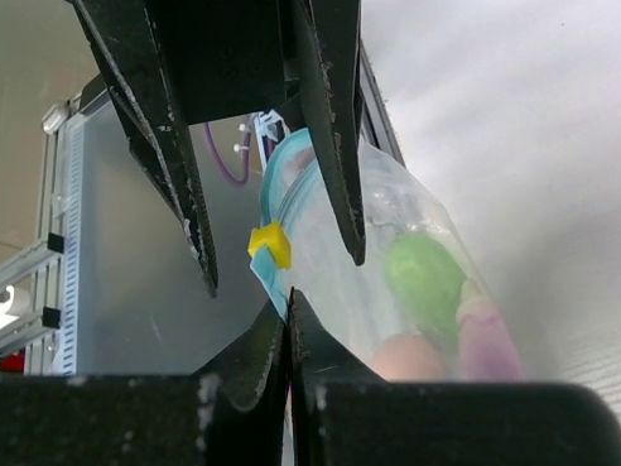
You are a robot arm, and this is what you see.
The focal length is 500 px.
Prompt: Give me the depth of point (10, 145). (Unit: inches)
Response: Approximately 52.5 inches.

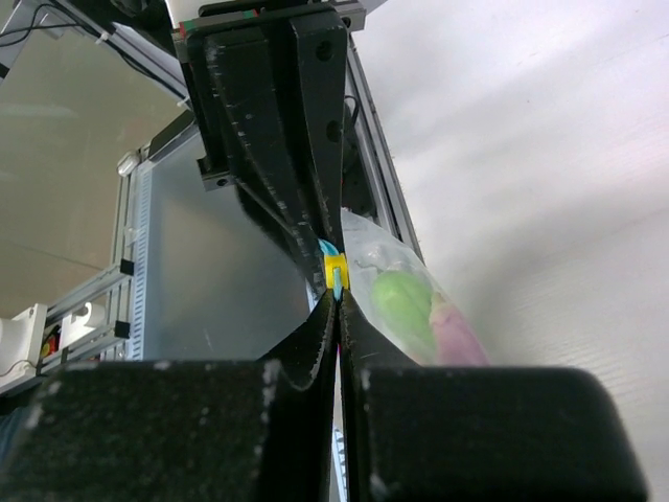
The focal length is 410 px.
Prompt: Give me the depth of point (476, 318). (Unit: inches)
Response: Approximately 16.1 inches.

